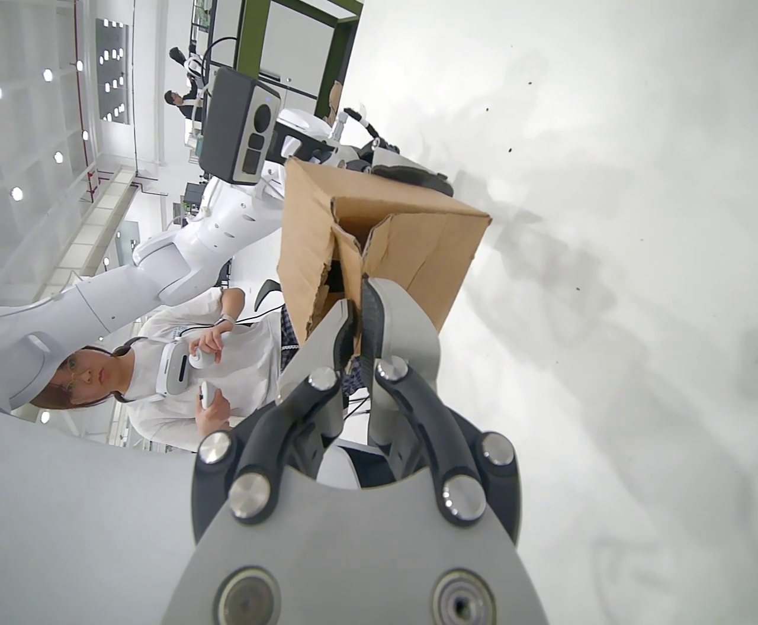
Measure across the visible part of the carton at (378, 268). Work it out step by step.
Physical span ≈ 11.2 cm
Endpoints: (280, 248), (460, 286)
Span in pixels = √((460 − 280)² + (286 − 248)²) = 184 px
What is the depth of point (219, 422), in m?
0.76
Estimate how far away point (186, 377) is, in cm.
78.7
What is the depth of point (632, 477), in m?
0.16
